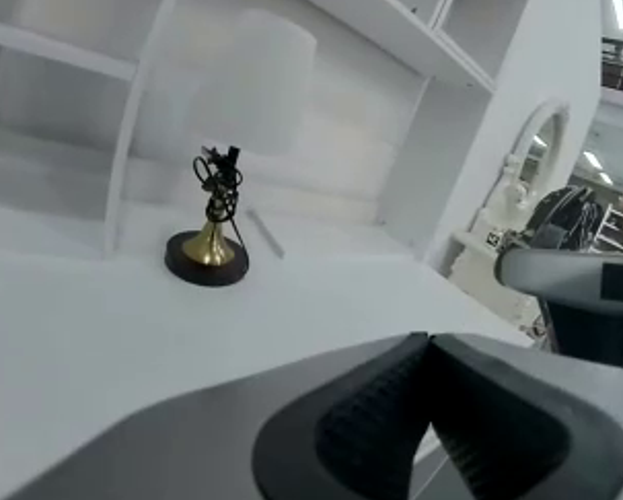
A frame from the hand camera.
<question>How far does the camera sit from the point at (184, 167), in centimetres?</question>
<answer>65.7</answer>
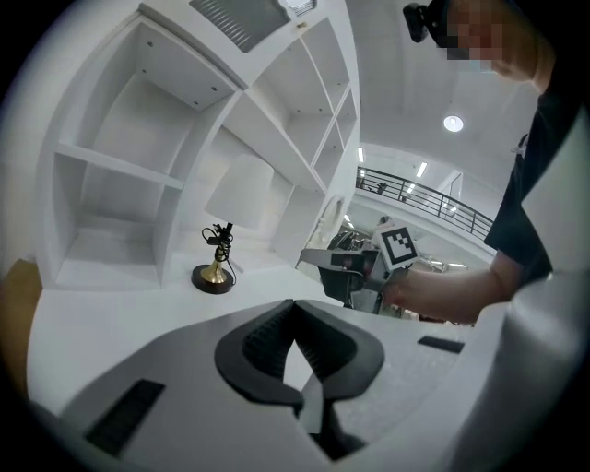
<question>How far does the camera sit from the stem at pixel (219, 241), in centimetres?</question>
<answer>36.5</answer>
